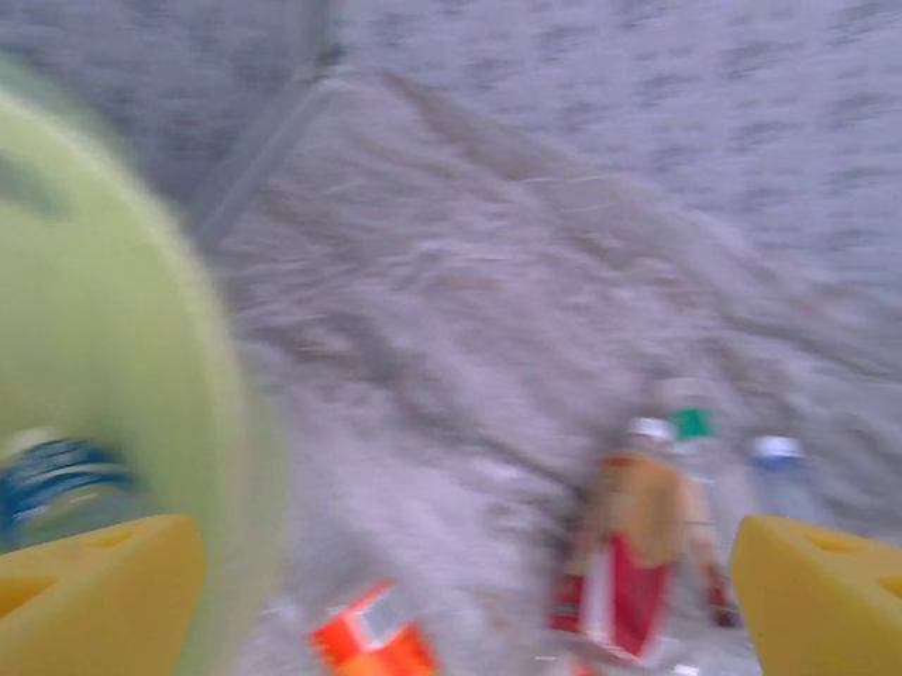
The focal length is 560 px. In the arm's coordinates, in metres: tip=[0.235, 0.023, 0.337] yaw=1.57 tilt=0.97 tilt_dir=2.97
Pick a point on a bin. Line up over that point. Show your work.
Bin: pixel (97, 324)
Spot straight below the gripper: (356, 613)
Error right in the picture ≈ -0.127 m
Error up in the picture ≈ 0.104 m
Picture right, in the arm's axes = (cos(yaw), sin(yaw)) = (cos(1.57), sin(1.57)) = (0.001, 1.000)
Picture up, in the arm's axes = (-sin(yaw), cos(yaw)) = (-1.000, 0.001)
Move = error right × picture right + error up × picture up = -0.127 × (0.001, 1.000) + 0.104 × (-1.000, 0.001) = (-0.104, -0.127) m
Goal = tip + move = (0.235, 0.023) + (-0.104, -0.127) = (0.131, -0.104) m
Distance to move = √((-0.104)² + (-0.127)²) = 0.164 m
Lined up before moving (within 0.02 m)? 0.164 ≥ 0.02, so no
